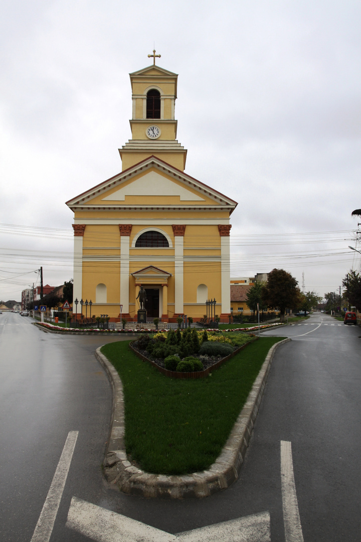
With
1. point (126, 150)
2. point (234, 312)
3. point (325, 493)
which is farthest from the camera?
point (234, 312)

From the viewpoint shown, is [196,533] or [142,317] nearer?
[196,533]

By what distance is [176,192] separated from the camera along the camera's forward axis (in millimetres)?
37719

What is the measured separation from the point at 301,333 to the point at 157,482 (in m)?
27.0

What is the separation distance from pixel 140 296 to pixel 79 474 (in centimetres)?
2799

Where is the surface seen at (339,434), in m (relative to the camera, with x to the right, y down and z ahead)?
(2.50, 2.56, 6.05)

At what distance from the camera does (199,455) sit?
15.1 feet

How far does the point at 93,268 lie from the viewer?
37031mm

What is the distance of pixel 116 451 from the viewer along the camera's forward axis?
4.82 metres

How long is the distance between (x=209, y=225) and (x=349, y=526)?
3495 cm

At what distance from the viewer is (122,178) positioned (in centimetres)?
3725

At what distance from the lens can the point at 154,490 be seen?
4.00 meters

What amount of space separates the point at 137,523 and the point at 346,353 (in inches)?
585

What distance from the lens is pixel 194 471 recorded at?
14.0 ft

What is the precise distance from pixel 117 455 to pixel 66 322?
29908mm

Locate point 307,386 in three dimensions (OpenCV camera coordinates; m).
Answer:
(3.14, 2.84, 9.54)

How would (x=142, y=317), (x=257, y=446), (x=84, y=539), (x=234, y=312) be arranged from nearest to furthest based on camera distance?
1. (x=84, y=539)
2. (x=257, y=446)
3. (x=142, y=317)
4. (x=234, y=312)

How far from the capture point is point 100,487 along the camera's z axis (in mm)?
4258

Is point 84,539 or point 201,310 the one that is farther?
point 201,310

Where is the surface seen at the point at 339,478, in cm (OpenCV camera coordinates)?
(187, 243, 454)

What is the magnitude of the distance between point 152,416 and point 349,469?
2842 mm

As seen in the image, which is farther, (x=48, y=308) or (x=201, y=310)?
(x=48, y=308)

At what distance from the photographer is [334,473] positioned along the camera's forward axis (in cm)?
465
